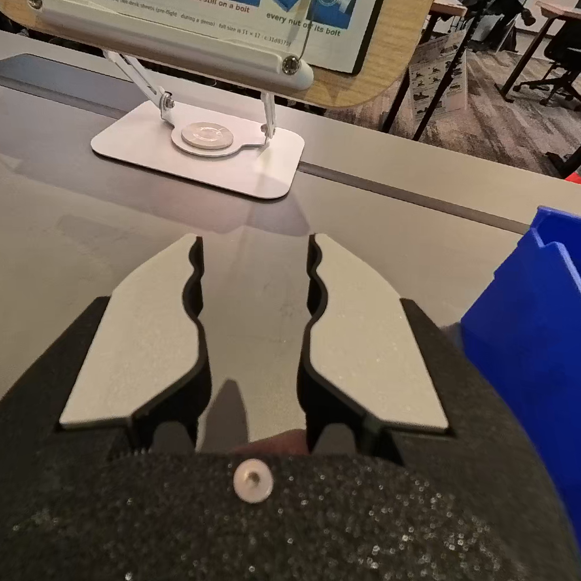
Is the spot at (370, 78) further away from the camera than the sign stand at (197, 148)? Nope.
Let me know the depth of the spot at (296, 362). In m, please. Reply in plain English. Seen from the camera, the spot at (296, 362) lies at a depth of 0.22 m.
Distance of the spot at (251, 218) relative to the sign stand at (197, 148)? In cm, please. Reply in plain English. The vector from the sign stand at (197, 148) to the spot at (251, 218) has a length of 12 cm.
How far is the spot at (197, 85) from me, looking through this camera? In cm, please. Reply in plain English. From the viewpoint of this photo, the spot at (197, 85) is 47 cm away.
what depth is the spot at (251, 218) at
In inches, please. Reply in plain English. The range from the camera to the spot at (251, 218) is 12 in.
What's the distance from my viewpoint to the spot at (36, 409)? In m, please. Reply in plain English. Measured from the camera, the spot at (36, 409) is 0.06 m away.
